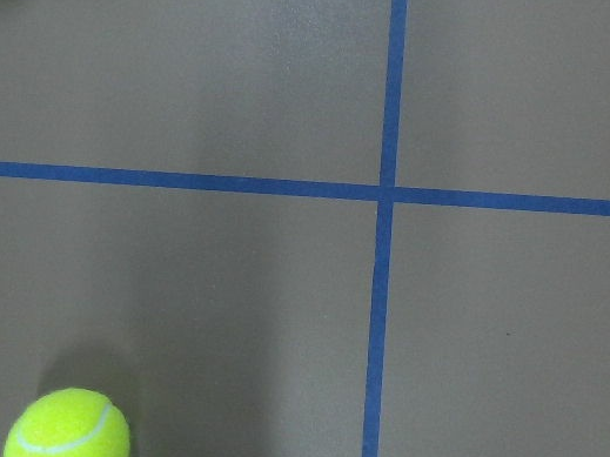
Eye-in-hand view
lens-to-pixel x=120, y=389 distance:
35.4 cm
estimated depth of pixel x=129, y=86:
35.8 cm
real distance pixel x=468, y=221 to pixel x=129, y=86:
24.1 cm
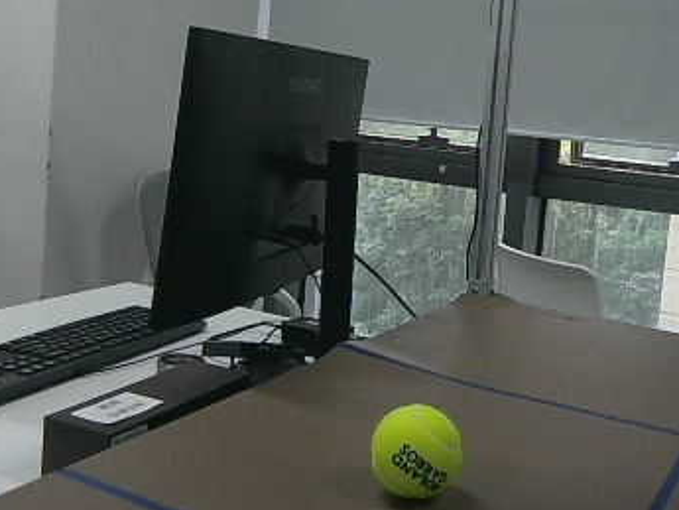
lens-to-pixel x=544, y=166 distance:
272.2 cm
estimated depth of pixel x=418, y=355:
105.5 cm
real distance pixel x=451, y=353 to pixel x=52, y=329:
60.1 cm
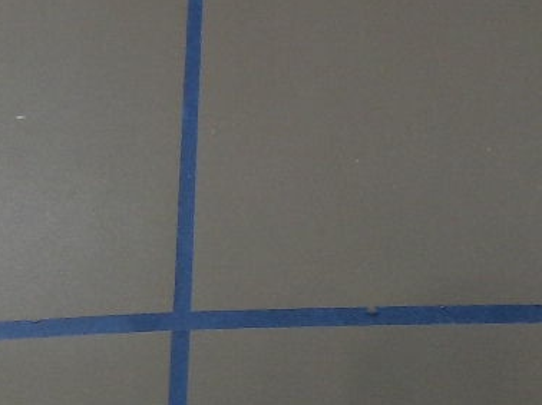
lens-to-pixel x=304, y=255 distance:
37.1 cm
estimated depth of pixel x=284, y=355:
35.5 cm
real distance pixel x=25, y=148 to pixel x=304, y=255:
18.8 cm
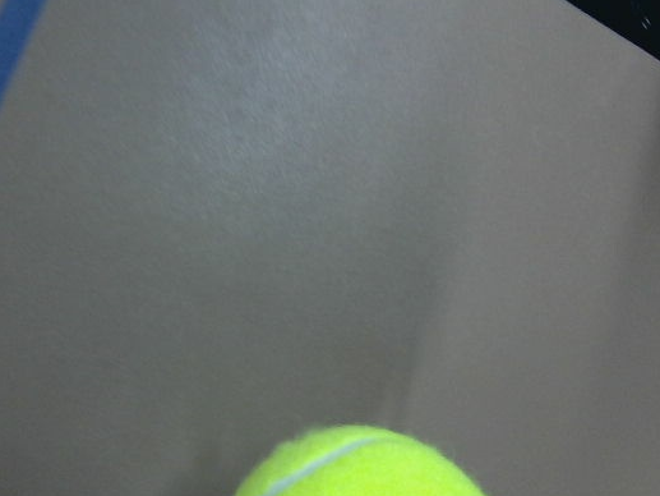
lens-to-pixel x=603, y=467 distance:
23.1 cm
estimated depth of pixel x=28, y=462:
15.5 cm
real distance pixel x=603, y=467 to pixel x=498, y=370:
6.3 cm
